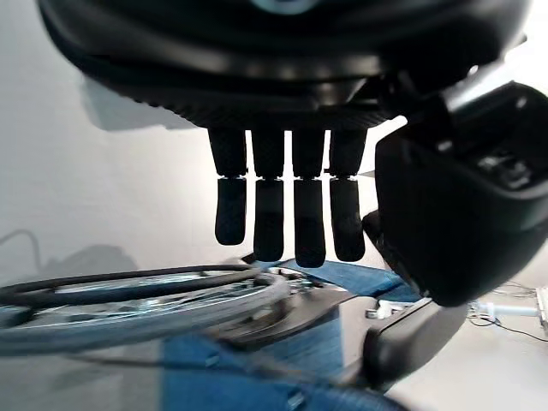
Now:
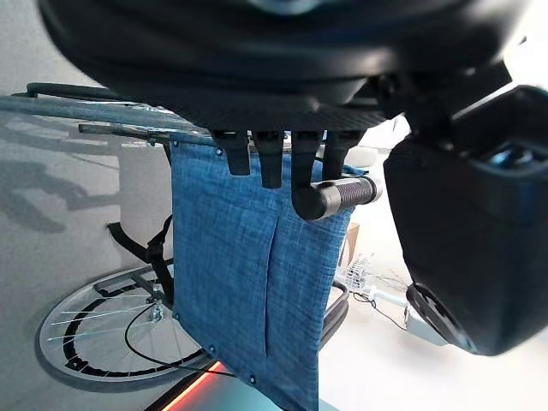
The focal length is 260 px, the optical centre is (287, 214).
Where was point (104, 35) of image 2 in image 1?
on the gripper
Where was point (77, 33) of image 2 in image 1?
on the gripper
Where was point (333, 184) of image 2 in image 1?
moved
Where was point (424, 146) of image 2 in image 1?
on the gripper
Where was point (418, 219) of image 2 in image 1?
on the gripper
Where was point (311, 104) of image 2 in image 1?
on the gripper
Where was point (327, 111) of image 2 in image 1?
on the gripper
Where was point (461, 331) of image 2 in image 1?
on the gripper
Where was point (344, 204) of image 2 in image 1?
moved
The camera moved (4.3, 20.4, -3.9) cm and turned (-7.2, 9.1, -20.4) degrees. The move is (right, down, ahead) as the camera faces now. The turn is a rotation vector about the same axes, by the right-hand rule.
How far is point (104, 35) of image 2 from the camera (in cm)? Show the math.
Same point in image 1: it moves with the camera, so can't triangulate
Estimated depth ≈ 4.4 cm
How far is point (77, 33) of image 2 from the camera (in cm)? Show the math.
Same point in image 1: it moves with the camera, so can't triangulate
Estimated depth ≈ 4.2 cm
